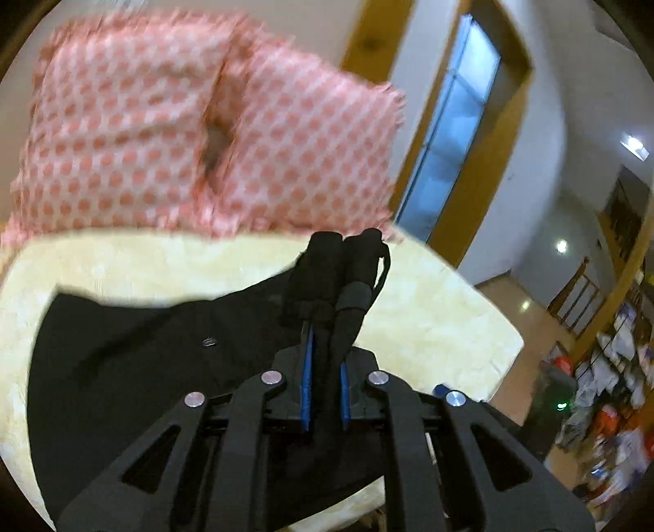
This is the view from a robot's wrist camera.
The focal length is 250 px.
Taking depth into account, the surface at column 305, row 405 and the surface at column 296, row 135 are 46 cm apart.
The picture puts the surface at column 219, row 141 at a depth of 47 cm.
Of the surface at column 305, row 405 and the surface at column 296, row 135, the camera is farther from the surface at column 296, row 135.
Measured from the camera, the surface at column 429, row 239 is 181 cm away.
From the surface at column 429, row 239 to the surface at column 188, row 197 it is 175 cm.
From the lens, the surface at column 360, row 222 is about 58 cm away.
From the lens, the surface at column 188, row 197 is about 40 cm away.
